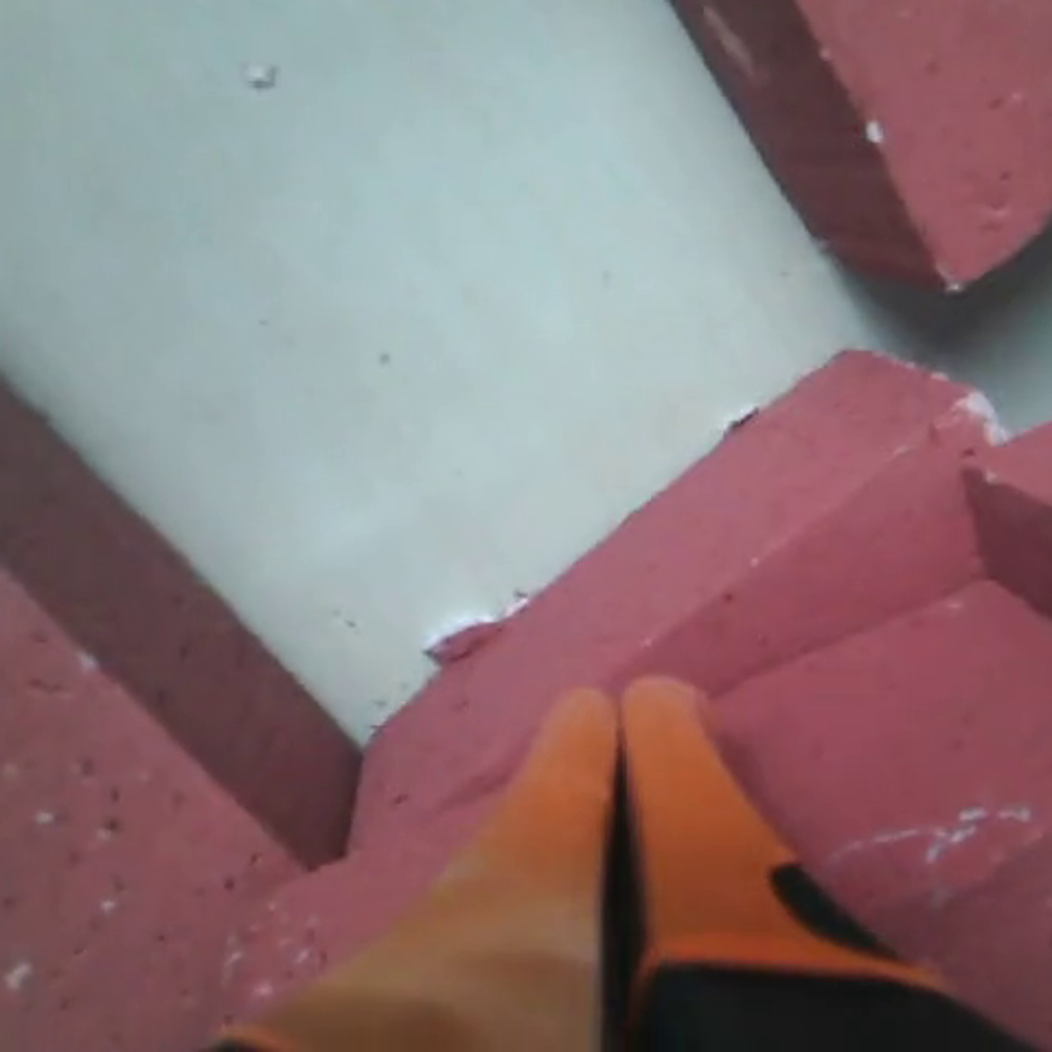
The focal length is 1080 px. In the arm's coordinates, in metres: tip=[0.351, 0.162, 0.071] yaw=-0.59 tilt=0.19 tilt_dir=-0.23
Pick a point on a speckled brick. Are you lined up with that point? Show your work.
Speckled brick: at (95, 866)
Going straight down, the gripper lands at: (541, 520)
Error right in the picture ≈ -0.065 m
Error up in the picture ≈ -0.028 m
Picture right, in the arm's axes = (cos(yaw), sin(yaw)) = (cos(-0.59), sin(-0.59)) = (0.831, -0.556)
Picture up, in the arm's axes = (-sin(yaw), cos(yaw)) = (0.556, 0.831)
Move = error right × picture right + error up × picture up = -0.065 × (0.831, -0.556) + (-0.028) × (0.556, 0.831) = (-0.070, 0.013) m
Target = tip + move = (0.351, 0.162) + (-0.070, 0.013) = (0.281, 0.175) m
Distance to move = √((-0.070)² + 0.013²) = 0.071 m
Lined up (within 0.02 m)? 0.071 ≥ 0.02, so no
